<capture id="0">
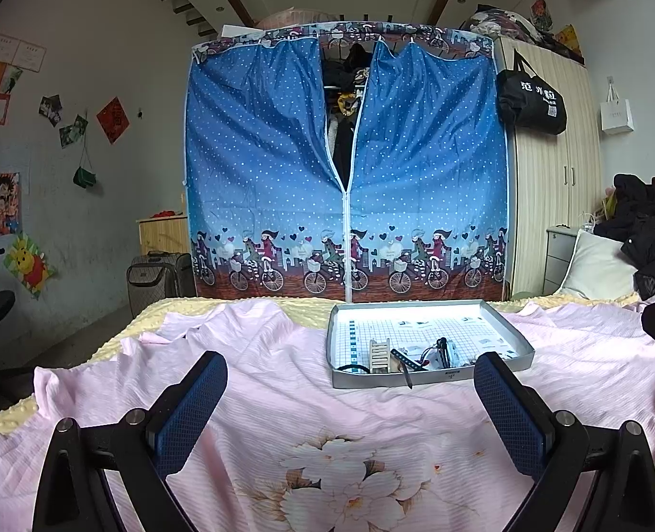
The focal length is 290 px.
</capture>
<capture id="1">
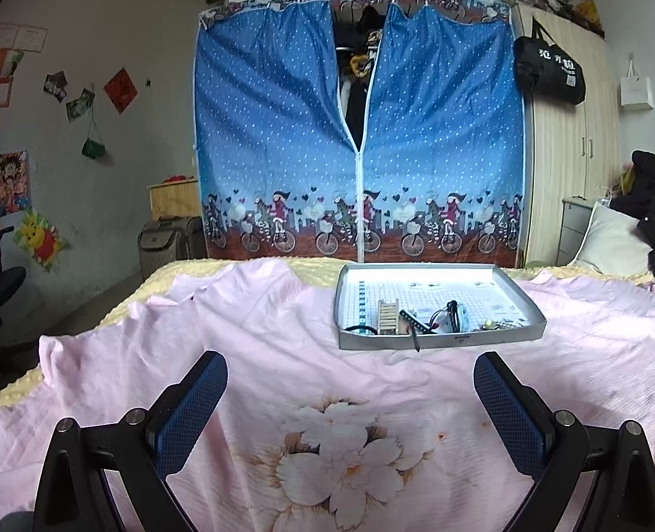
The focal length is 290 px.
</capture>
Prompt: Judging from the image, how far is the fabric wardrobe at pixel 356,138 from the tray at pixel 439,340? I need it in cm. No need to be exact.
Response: 97 cm

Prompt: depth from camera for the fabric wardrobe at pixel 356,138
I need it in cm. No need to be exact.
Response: 113 cm

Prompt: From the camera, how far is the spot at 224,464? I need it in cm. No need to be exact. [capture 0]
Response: 20 cm

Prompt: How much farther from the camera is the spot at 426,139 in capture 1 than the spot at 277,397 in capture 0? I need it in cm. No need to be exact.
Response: 71 cm

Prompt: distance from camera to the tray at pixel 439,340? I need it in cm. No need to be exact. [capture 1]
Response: 39 cm

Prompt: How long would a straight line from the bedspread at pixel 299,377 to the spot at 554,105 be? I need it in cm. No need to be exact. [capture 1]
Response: 157 cm

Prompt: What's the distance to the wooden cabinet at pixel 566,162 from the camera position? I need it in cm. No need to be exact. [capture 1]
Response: 102 cm

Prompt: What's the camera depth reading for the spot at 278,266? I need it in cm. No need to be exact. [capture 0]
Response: 128 cm

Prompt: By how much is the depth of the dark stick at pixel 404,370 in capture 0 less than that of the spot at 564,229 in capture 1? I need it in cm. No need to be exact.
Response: 71 cm

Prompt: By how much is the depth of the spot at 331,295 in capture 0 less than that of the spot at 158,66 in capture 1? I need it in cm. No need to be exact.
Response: 72 cm

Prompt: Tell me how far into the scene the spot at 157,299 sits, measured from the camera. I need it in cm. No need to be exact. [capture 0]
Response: 126 cm

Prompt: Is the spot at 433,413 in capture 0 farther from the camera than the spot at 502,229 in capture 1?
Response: No

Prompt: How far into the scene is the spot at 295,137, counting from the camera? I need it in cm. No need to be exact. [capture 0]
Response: 117 cm

